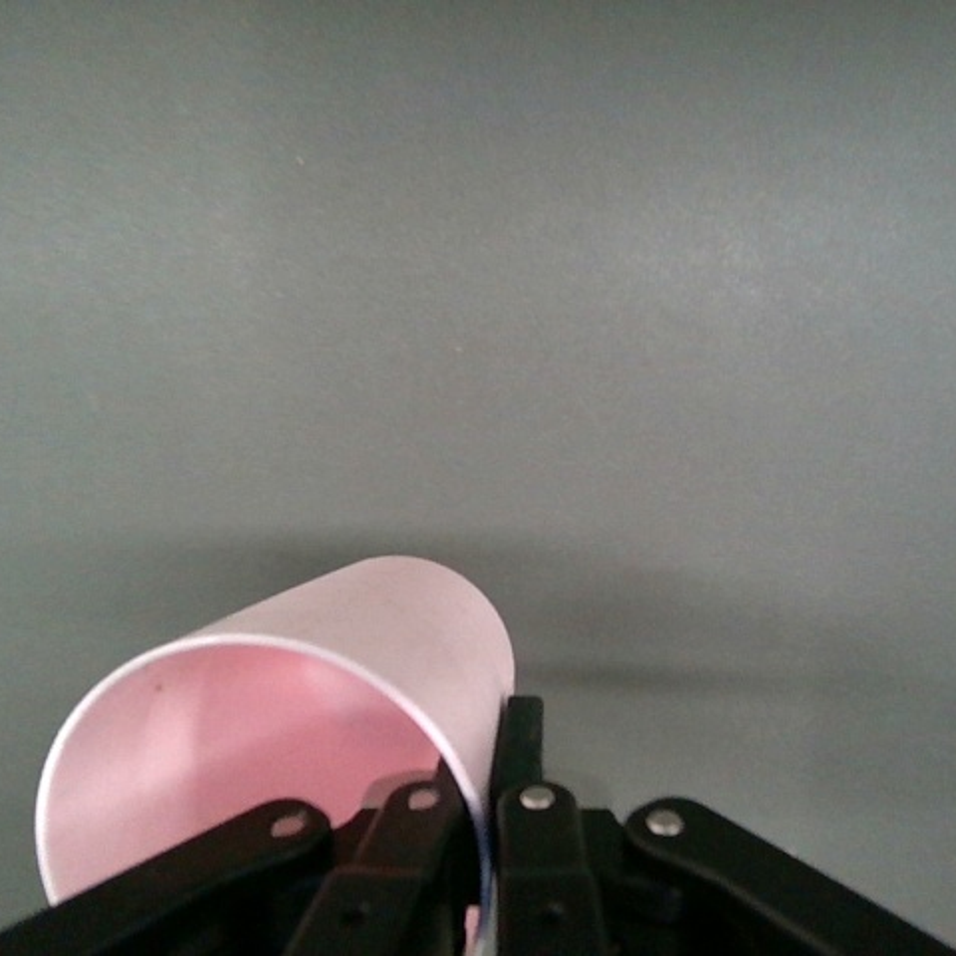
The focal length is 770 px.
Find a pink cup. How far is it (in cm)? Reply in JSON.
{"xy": [331, 692], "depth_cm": 20.2}
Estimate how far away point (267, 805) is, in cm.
11.5
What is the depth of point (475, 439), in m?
0.269
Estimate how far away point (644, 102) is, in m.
0.256
